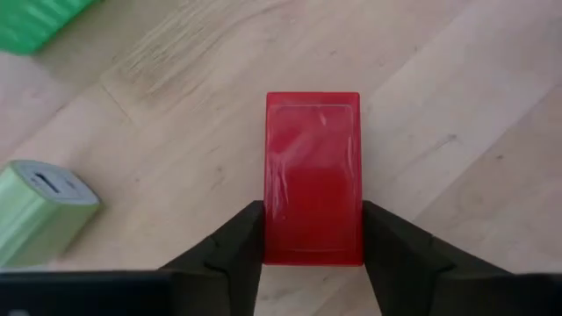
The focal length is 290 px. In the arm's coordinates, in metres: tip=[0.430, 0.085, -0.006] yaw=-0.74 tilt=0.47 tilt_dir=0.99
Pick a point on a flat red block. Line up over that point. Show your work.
Flat red block: at (313, 175)
Where the gripper would land: (309, 210)
Offset right in the picture ~ 0.001 m
Offset up in the picture ~ 0.012 m
Picture right, in the arm's axes = (cos(yaw), sin(yaw)) = (cos(-0.74), sin(-0.74)) = (0.738, -0.674)
Picture up, in the arm's axes = (-sin(yaw), cos(yaw)) = (0.674, 0.738)
Move = offset right * picture right + offset up * picture up = 0.001 * (0.738, -0.674) + 0.012 * (0.674, 0.738) = (0.009, 0.008) m
Goal = tip + move = (0.430, 0.085) + (0.009, 0.008) = (0.439, 0.093) m
Distance to move = sqrt(0.009**2 + 0.008**2) = 0.012 m
Lined up before the move (within 0.02 m)? 0.012 < 0.02, so yes
